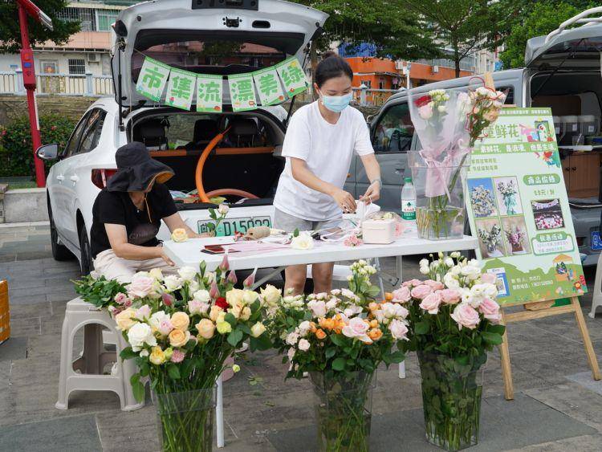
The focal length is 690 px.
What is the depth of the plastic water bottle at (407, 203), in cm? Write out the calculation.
Edges: (408, 177), (408, 222)
Actual size ≈ 25.1 cm
Size in the image = 222 - 177 = 45 px
Depth = focal length · actual size / size in the image = 690 · 25.1 / 45 = 384.9 cm
